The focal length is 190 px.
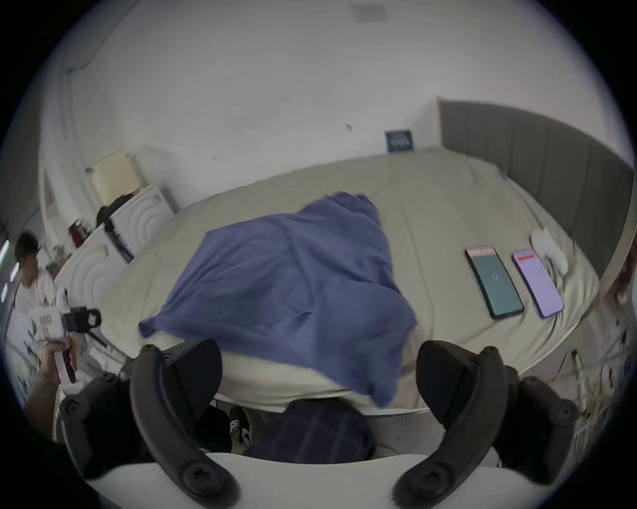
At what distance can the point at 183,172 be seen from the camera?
3.983 feet

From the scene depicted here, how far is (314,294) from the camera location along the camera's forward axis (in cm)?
32.6

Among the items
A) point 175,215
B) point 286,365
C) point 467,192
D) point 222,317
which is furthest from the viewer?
point 175,215

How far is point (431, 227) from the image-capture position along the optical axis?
0.388 metres

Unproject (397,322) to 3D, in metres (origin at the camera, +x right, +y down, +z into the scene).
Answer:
(0.109, 0.094, 0.235)

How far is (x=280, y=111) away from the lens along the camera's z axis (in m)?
0.933

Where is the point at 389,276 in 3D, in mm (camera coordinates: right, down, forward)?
(122, 37, 307)

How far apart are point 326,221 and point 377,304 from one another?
10.88 inches

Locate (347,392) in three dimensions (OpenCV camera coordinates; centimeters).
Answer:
(3.9, 18.8, 21.0)

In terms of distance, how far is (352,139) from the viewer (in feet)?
3.382

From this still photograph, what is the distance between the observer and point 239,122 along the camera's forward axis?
3.213 feet

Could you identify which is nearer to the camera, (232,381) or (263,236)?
(232,381)

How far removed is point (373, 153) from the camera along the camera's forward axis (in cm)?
107.8

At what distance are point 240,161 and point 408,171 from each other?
3.639 ft

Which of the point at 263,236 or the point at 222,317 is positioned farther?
the point at 263,236

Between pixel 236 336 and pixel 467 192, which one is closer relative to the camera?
pixel 236 336

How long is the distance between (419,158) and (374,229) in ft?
2.126

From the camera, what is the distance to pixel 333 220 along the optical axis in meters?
0.470

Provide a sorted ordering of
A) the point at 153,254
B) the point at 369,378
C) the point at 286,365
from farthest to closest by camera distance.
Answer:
1. the point at 153,254
2. the point at 286,365
3. the point at 369,378

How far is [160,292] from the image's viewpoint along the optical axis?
47.0cm

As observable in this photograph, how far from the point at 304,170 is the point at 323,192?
1.499 ft

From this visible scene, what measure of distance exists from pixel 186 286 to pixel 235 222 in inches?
12.86

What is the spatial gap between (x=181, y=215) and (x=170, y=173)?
54.1 centimetres
